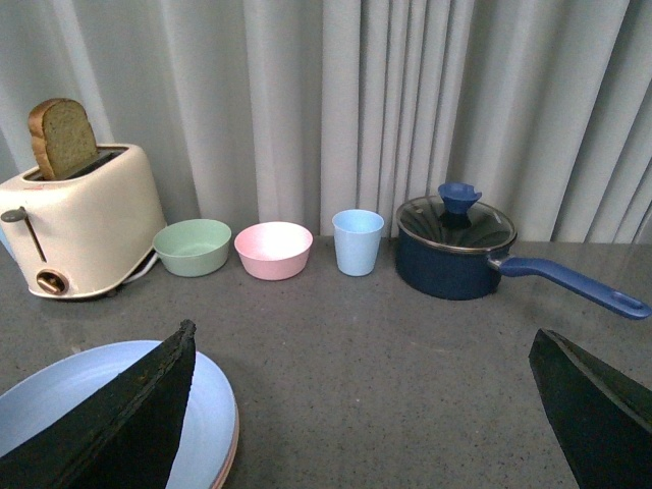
Query: Check: the long handle seen at <598, 292> lies to the left of the end effector?
Result: No.
Query: how far left right up down to get on the light blue plate seen at <35, 402>
(in cm) Roughly is fine. Just the number. Use signs: + is right and up.
Result: (-29, -25)
Query: Tell me the along-axis distance from the gripper's tips to the light blue plate seen at <35, 402>. (in cm) Roughly is fine. Just the number.
Result: 18
Query: What's the approach-axis offset to the long handle seen at <598, 292> from the fingertips, in cm? Roughly is fine. Just the number.
Result: 27
